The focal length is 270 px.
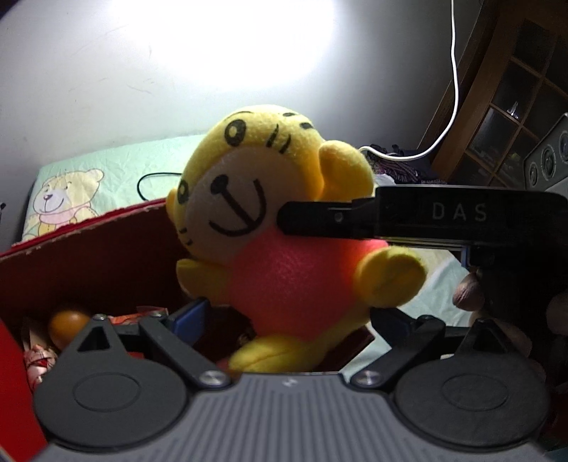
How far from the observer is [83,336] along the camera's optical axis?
2.66 inches

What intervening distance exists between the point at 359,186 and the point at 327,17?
27.14 inches

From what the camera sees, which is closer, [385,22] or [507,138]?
[385,22]

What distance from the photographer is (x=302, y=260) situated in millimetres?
128

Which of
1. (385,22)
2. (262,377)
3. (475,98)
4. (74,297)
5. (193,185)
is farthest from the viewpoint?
(475,98)

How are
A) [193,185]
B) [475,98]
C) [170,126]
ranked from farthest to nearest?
[475,98], [170,126], [193,185]

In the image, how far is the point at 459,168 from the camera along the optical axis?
1318mm

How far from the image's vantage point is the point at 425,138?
1.333 m

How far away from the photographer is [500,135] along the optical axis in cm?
105.5

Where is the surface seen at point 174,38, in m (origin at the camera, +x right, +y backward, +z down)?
(-0.242, -0.385, -0.404)

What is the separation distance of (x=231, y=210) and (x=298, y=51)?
0.651 m

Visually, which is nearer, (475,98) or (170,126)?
(170,126)

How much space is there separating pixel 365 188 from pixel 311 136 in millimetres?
42

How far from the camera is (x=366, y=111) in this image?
907 millimetres

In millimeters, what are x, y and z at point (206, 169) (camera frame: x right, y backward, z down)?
(-46, -134, -36)

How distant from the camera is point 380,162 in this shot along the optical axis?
1.071 m

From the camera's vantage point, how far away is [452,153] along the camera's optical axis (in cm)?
132.0

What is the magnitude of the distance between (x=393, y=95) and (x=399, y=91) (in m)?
0.039

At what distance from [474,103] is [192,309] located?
1.668m

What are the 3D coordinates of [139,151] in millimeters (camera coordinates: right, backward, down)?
(-331, -480, -183)

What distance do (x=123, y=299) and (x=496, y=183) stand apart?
65.98 inches

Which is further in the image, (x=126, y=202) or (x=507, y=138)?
(x=507, y=138)

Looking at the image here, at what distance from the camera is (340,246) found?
127mm
